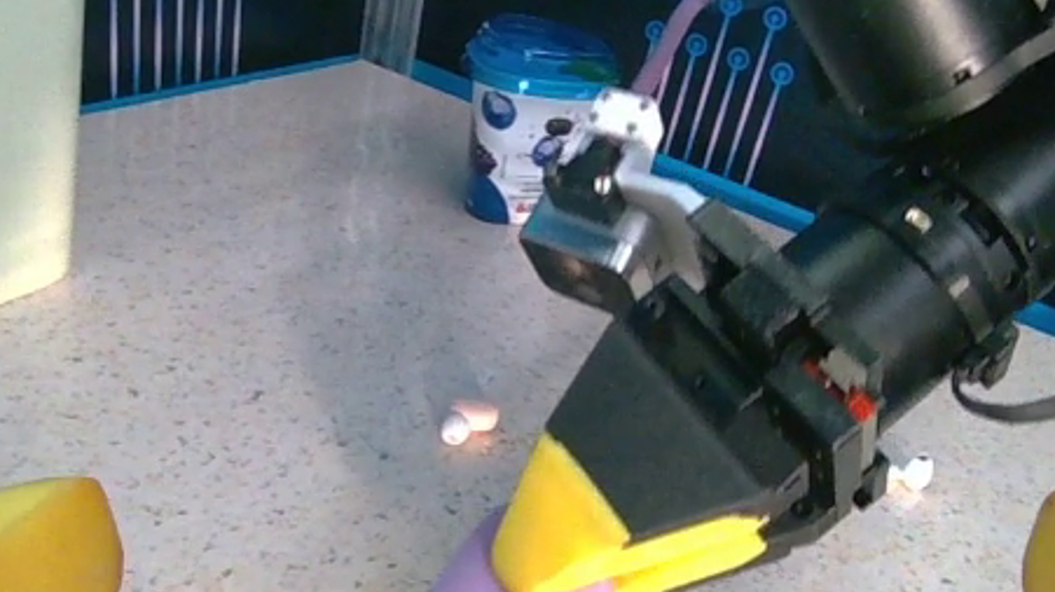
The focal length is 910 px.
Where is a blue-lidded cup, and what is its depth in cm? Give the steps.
Position in the image: (539, 71)
Edge pixels: (471, 171), (566, 26)
Size in pixels = √((566 − 471)² + (171 − 26)²) = 173 px
Actual size ≈ 10.5 cm
Depth = focal length × actual size ÷ size in pixels = 910 × 10.5 ÷ 173 = 55.2 cm
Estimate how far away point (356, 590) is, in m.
0.296
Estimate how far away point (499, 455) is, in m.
0.371
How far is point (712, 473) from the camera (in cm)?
21.0
